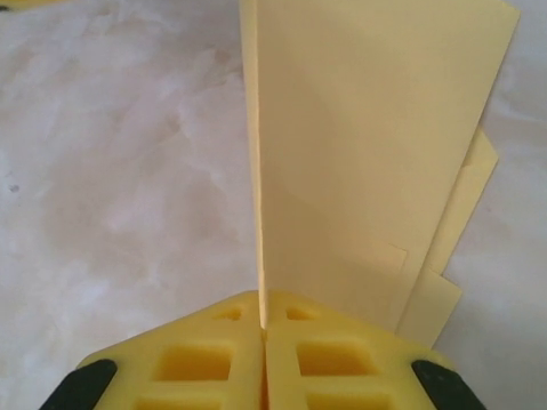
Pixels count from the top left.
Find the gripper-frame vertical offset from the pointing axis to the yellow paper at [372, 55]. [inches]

up: 1.2

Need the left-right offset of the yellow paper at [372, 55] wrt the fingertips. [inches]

right: 1.5

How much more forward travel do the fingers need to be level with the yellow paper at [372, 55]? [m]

0.090

